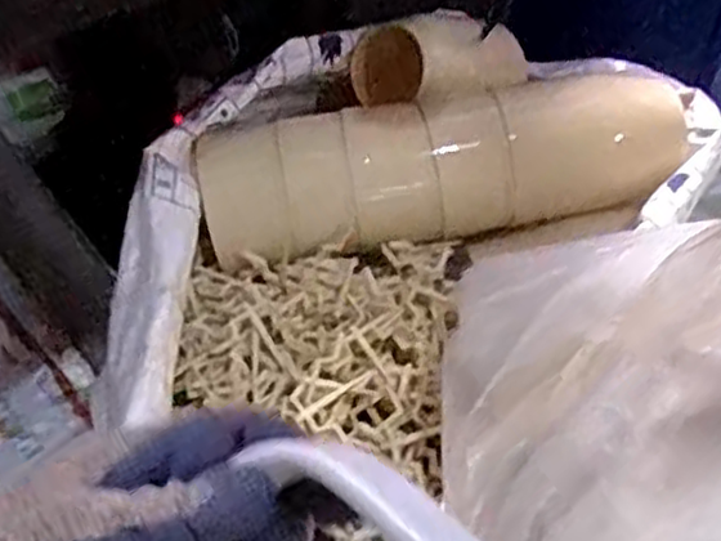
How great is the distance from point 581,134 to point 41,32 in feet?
1.902

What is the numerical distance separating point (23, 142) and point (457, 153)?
59.5 centimetres

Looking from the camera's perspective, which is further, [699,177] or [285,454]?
[699,177]

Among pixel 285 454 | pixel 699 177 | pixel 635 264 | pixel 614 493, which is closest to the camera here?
pixel 285 454

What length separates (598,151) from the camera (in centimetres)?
87.4

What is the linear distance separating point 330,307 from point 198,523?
0.518 m

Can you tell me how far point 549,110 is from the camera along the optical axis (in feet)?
2.881

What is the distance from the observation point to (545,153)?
87.0 cm

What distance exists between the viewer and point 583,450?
56.7 cm

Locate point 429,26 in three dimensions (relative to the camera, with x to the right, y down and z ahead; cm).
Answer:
(7.4, -26.2, 95.5)

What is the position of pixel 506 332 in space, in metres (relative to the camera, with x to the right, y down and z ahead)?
(0.106, 0.045, 0.643)

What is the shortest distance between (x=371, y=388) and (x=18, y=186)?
682mm

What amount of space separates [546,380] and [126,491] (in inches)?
16.36

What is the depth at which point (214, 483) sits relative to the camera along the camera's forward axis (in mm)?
284

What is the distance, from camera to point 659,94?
0.897 m

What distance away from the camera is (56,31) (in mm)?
978

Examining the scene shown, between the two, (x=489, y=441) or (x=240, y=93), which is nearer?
(x=489, y=441)

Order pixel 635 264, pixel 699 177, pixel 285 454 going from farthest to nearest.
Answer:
pixel 699 177 > pixel 635 264 > pixel 285 454

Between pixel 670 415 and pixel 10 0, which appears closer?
pixel 670 415

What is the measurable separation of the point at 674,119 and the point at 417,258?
29.6cm

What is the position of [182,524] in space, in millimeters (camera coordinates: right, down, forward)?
(-56, 79, 282)

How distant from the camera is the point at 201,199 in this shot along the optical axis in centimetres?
83.4

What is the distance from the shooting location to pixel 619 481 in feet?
1.867
